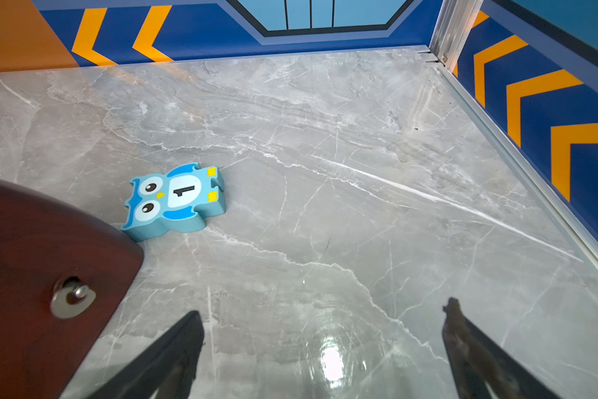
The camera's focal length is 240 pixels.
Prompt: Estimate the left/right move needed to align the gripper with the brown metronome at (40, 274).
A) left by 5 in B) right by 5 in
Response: A) left by 5 in

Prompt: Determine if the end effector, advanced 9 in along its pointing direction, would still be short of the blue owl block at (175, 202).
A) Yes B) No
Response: B) No

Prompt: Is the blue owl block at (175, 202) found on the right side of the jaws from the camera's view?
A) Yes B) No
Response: B) No

